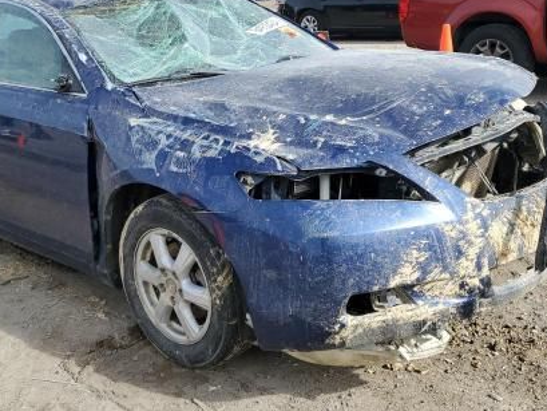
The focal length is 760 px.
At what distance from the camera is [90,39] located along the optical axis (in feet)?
12.0

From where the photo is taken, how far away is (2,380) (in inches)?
130

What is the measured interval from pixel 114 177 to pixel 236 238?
0.78 metres

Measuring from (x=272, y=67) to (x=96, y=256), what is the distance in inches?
51.6

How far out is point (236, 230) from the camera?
9.19ft

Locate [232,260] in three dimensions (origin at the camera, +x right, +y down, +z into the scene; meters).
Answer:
(-0.16, 0.21, 2.84)

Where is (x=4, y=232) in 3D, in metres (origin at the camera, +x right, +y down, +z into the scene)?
(-1.52, 0.15, 4.20)

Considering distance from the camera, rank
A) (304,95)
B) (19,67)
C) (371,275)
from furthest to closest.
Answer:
(19,67)
(304,95)
(371,275)

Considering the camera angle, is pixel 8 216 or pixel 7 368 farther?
pixel 8 216

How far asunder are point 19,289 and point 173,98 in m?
1.67

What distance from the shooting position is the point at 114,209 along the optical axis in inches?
134

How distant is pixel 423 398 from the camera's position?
3.02 meters

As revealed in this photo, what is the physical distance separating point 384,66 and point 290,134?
105 centimetres

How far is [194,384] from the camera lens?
3.18 meters

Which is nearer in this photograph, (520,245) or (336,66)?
(520,245)

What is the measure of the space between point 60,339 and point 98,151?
3.17ft

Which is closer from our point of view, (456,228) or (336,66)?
(456,228)

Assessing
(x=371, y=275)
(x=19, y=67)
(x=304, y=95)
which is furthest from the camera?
(x=19, y=67)

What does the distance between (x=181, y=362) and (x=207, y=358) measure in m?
0.18

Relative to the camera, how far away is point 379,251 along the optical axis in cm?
269

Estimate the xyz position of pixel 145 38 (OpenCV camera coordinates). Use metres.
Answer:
(-0.66, -0.85, 3.85)

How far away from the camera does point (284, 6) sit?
16.9 metres

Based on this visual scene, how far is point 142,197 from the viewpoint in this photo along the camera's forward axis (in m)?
3.39
